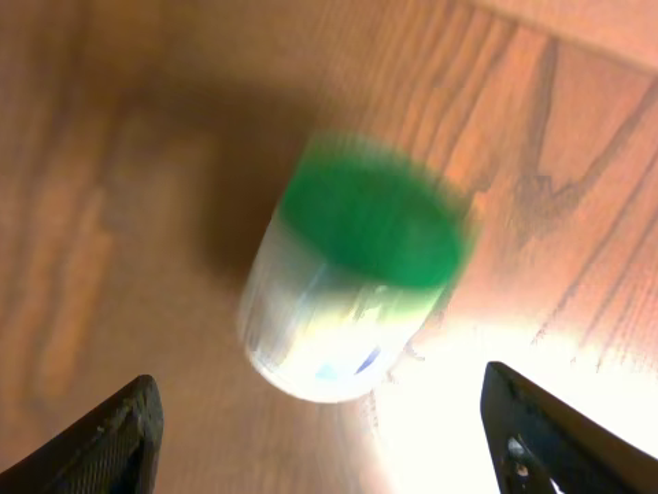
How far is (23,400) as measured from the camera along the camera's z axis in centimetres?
22.5

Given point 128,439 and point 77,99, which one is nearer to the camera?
point 128,439

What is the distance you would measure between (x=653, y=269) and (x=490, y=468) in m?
0.14

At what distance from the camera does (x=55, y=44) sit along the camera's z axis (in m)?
0.21

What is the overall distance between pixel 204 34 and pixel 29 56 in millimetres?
88

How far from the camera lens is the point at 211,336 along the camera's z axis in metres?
0.23

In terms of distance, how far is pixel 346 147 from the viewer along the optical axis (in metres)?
0.23

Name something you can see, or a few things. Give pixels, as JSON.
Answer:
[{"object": "green-lidded jar", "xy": [348, 268]}]

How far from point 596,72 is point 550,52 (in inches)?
1.06

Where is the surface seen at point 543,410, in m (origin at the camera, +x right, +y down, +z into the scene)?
(0.034, 0.026, 0.072)

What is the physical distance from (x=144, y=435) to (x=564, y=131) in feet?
0.79

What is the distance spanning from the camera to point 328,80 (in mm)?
226

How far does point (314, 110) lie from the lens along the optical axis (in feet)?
0.74

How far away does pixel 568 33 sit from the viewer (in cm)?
23.4

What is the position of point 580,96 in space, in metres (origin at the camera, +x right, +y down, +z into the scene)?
(0.132, -0.079, 0.237)

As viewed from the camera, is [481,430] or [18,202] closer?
[18,202]

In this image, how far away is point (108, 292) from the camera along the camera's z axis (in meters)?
0.23
